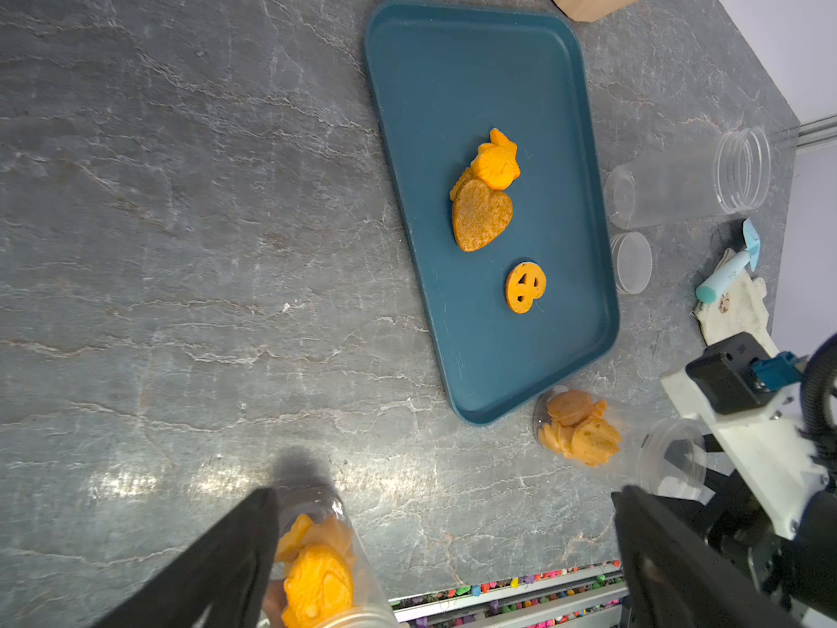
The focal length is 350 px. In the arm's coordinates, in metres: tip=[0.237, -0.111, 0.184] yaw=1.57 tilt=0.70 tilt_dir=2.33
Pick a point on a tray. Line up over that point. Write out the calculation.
Tray: at (467, 70)
Where the gripper would land: (310, 388)
Gap right in the image ≈ 0.120 m
Gap up in the image ≈ 0.227 m
Image right, in the arm's axes = (cos(yaw), sin(yaw)) = (cos(1.57), sin(1.57)) = (0.001, 1.000)
Image up, in the arm's axes = (-sin(yaw), cos(yaw)) = (-1.000, 0.001)
Move = gap right * image right + gap up * image up = 0.120 * (0.001, 1.000) + 0.227 * (-1.000, 0.001) = (-0.227, 0.120) m
New position = tip + move = (0.237, -0.111) + (-0.227, 0.120) = (0.010, 0.009) m
Length of the move = sqrt((-0.227)^2 + 0.120^2) = 0.257 m
Lined up to begin with (within 0.02 m)? 0.257 >= 0.02, so no
